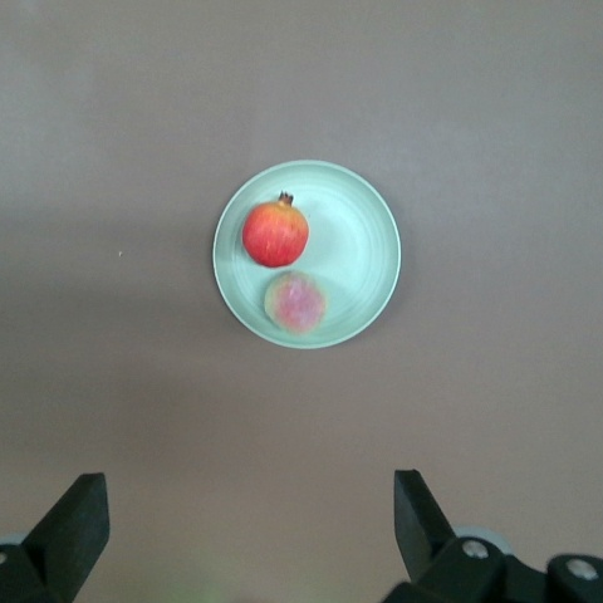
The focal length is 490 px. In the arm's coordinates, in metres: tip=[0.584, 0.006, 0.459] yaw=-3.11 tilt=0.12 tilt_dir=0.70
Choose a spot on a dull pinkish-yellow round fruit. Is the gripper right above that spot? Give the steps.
Dull pinkish-yellow round fruit: at (295, 302)
Going straight down, the gripper lands at: (304, 287)
Gap right in the image ~ -0.011 m
Gap up in the image ~ -0.017 m
Image right, in the arm's axes = (cos(yaw), sin(yaw)) = (cos(-3.11), sin(-3.11)) = (-1.000, -0.032)
Image up, in the arm's axes = (-sin(yaw), cos(yaw)) = (0.032, -1.000)
Move = gap right * image right + gap up * image up = -0.011 * (-1.000, -0.032) + (-0.017) * (0.032, -1.000) = (0.010, 0.017) m
Target = tip + move = (0.584, 0.006) + (0.010, 0.017) = (0.594, 0.023) m
Length of the move = sqrt(0.010**2 + 0.017**2) = 0.01972 m
Lined up (within 0.02 m)? 0.01972 < 0.02, so yes
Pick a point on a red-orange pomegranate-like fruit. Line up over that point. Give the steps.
Red-orange pomegranate-like fruit: at (275, 226)
Going straight down, the gripper lands at: (304, 287)
Gap right in the image ~ -0.031 m
Gap up in the image ~ 0.070 m
Image right, in the arm's axes = (cos(yaw), sin(yaw)) = (cos(-3.11), sin(-3.11)) = (-1.000, -0.032)
Image up, in the arm's axes = (-sin(yaw), cos(yaw)) = (0.032, -1.000)
Move = gap right * image right + gap up * image up = -0.031 * (-1.000, -0.032) + 0.070 * (0.032, -1.000) = (0.033, -0.069) m
Target = tip + move = (0.584, 0.006) + (0.033, -0.069) = (0.617, -0.063) m
Length of the move = sqrt(0.033**2 + (-0.069)**2) = 0.076 m
Already lined up (within 0.02 m)? 0.076 >= 0.02, so no
